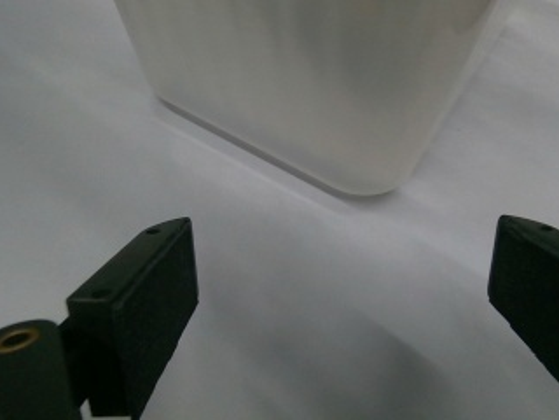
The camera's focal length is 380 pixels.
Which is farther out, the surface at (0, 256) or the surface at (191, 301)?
the surface at (0, 256)
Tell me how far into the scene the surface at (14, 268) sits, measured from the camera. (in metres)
approximately 0.133 metres
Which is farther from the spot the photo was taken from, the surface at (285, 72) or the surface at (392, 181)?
the surface at (392, 181)
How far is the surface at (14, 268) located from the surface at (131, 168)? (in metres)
approximately 0.053 metres
